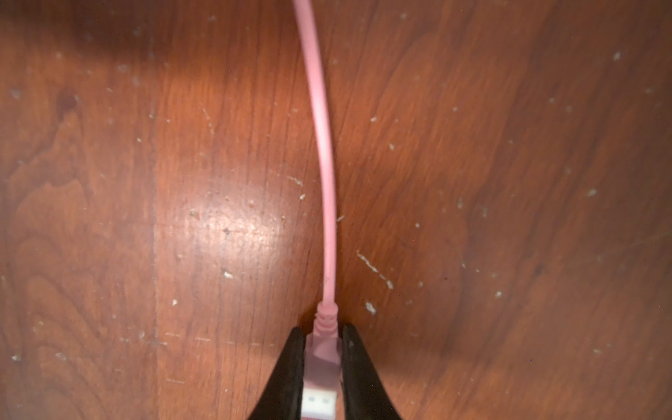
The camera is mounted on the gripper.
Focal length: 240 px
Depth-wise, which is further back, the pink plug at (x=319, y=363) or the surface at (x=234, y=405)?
The surface at (x=234, y=405).
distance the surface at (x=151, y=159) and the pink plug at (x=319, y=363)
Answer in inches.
3.5 in.
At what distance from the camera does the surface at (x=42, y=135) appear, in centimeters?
8.5 cm.
